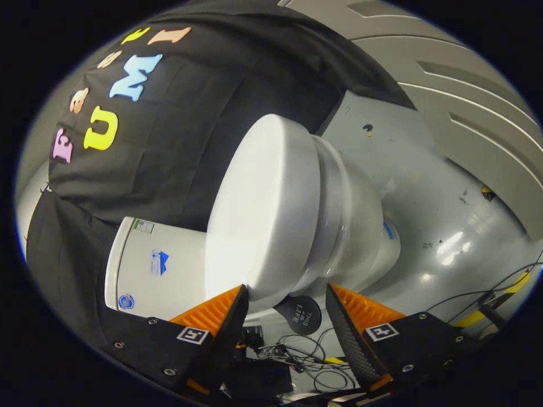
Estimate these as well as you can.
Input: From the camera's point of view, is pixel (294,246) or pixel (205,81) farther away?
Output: pixel (205,81)
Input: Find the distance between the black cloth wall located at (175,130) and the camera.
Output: 817 millimetres
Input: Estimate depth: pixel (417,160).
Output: 441 millimetres
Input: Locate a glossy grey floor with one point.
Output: (430,186)
